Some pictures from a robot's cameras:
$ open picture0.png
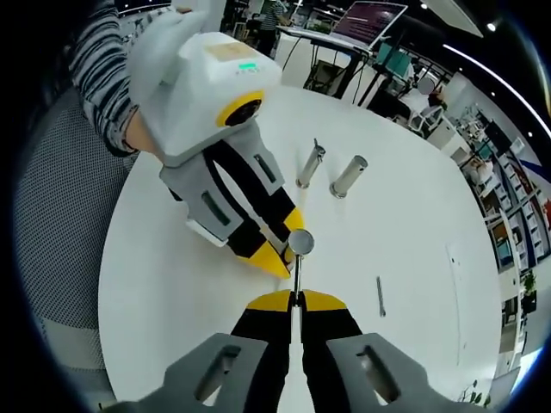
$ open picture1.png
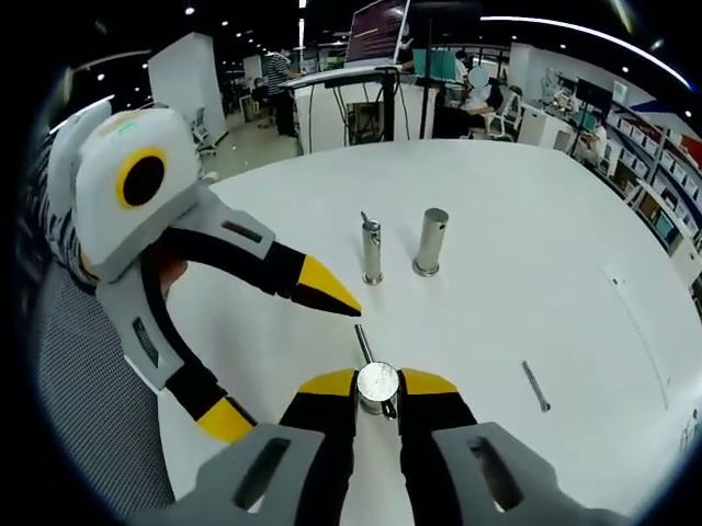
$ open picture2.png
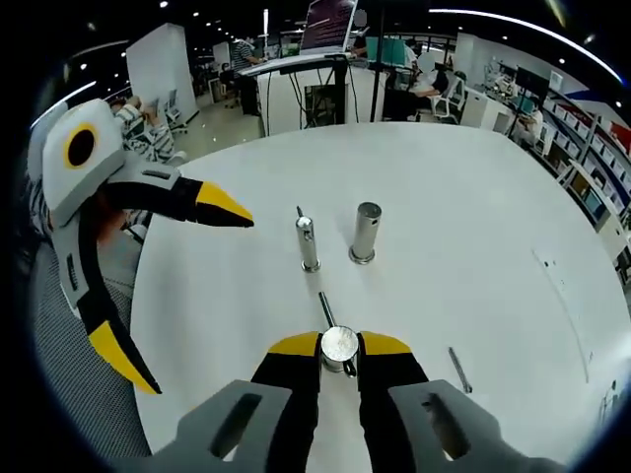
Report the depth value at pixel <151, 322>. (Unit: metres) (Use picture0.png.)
0.112 meters

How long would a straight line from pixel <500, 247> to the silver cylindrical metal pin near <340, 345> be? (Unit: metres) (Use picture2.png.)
0.260 meters

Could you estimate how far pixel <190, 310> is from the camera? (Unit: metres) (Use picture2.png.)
0.171 meters

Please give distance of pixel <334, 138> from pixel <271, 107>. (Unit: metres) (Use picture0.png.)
0.141 meters

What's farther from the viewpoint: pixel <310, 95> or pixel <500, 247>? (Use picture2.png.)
pixel <310, 95>

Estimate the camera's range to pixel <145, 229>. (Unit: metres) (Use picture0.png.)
0.155 meters

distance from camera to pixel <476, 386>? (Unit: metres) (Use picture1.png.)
0.143 meters

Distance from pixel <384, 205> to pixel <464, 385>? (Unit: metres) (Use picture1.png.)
0.226 meters

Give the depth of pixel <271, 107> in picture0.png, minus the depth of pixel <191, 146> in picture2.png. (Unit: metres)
-1.787 meters

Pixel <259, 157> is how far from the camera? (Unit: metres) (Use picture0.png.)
0.139 meters

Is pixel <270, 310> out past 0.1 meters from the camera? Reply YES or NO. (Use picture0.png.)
NO

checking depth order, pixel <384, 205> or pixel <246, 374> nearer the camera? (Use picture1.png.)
pixel <246, 374>

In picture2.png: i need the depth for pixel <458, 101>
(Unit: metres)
2.129 meters

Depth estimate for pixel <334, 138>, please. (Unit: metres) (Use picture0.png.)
0.317 meters

